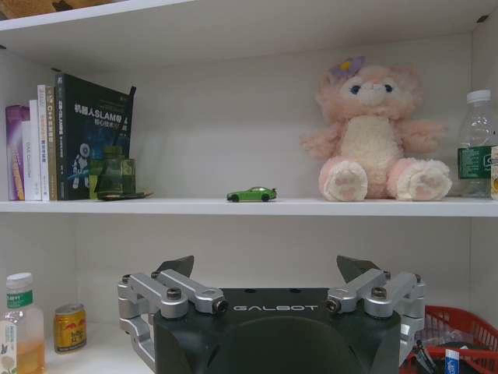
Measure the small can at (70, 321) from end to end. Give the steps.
True size: about 10.2 cm
Edges: (70, 304), (70, 351)
Size in pixels = 351 - 304 = 47 px
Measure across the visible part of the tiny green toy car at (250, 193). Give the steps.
True size: about 8.0 cm
Edges: (227, 194), (276, 193)
Size in pixels = sqrt((276 - 227)^2 + (194 - 193)^2) = 49 px
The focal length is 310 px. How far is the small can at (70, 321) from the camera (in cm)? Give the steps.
Depth = focal length * true size / size in pixels = 310 * 10.2 / 47 = 67.3 cm
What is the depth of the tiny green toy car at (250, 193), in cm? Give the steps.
Depth = focal length * true size / size in pixels = 310 * 8.0 / 49 = 50.6 cm
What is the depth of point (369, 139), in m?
0.53
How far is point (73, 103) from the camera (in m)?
0.63
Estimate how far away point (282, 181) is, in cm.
70.2
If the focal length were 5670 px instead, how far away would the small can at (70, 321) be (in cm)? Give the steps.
Depth = focal length * true size / size in pixels = 5670 * 10.2 / 47 = 1230.5 cm
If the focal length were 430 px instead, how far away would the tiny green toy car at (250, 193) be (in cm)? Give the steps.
Depth = focal length * true size / size in pixels = 430 * 8.0 / 49 = 70.2 cm
